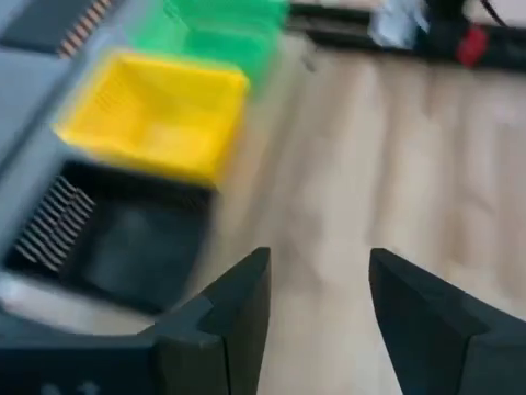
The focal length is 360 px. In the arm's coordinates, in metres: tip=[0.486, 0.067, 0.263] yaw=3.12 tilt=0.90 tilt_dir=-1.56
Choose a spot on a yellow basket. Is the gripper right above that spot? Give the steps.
Yellow basket: pixel (152, 119)
Going straight down, the gripper lands at: (313, 367)
Gap right in the picture ≈ -0.183 m
Gap up in the picture ≈ 0.264 m
Picture right, in the arm's axes = (cos(yaw), sin(yaw)) = (cos(3.12), sin(3.12)) = (-1.000, 0.022)
Picture up, in the arm's axes = (-sin(yaw), cos(yaw)) = (-0.022, -1.000)
Move = gap right · picture right + gap up · picture up = -0.183 · (-1.000, 0.022) + 0.264 · (-0.022, -1.000) = (0.177, -0.268) m
Goal = tip + move = (0.486, 0.067) + (0.177, -0.268) = (0.663, -0.201) m
Length of the move = √(0.177² + (-0.268)²) = 0.321 m
Lined up (within 0.02 m)? 0.321 ≥ 0.02, so no
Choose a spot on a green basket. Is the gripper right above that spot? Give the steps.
Green basket: pixel (216, 31)
Going straight down, the gripper lands at: (313, 367)
Gap right in the picture ≈ -0.112 m
Gap up in the picture ≈ 0.387 m
Picture right, in the arm's axes = (cos(yaw), sin(yaw)) = (cos(3.12), sin(3.12)) = (-1.000, 0.022)
Picture up, in the arm's axes = (-sin(yaw), cos(yaw)) = (-0.022, -1.000)
Move = gap right · picture right + gap up · picture up = -0.112 · (-1.000, 0.022) + 0.387 · (-0.022, -1.000) = (0.103, -0.389) m
Goal = tip + move = (0.486, 0.067) + (0.103, -0.389) = (0.589, -0.322) m
Length of the move = √(0.103² + (-0.389)²) = 0.402 m
Lined up (within 0.02 m)? 0.402 ≥ 0.02, so no
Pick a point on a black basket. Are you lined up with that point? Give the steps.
Black basket: pixel (112, 235)
Going straight down, the gripper lands at: (313, 367)
Gap right in the picture ≈ -0.197 m
Gap up in the picture ≈ 0.115 m
Picture right, in the arm's axes = (cos(yaw), sin(yaw)) = (cos(3.12), sin(3.12)) = (-1.000, 0.022)
Picture up, in the arm's axes = (-sin(yaw), cos(yaw)) = (-0.022, -1.000)
Move = gap right · picture right + gap up · picture up = -0.197 · (-1.000, 0.022) + 0.115 · (-0.022, -1.000) = (0.194, -0.119) m
Goal = tip + move = (0.486, 0.067) + (0.194, -0.119) = (0.680, -0.052) m
Length of the move = √(0.194² + (-0.119)²) = 0.228 m
Lined up (within 0.02 m)? 0.228 ≥ 0.02, so no
